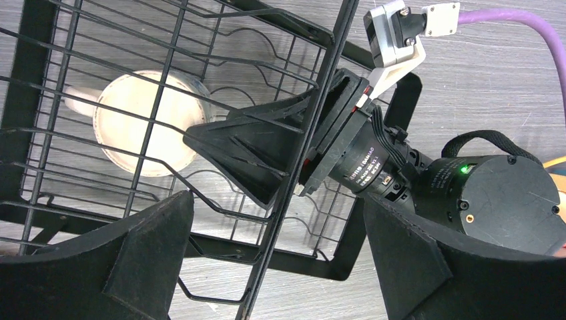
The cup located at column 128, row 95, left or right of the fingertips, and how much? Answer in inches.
3.9 inches to the left
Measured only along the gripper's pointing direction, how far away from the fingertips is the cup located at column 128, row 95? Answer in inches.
roughly 2.9 inches
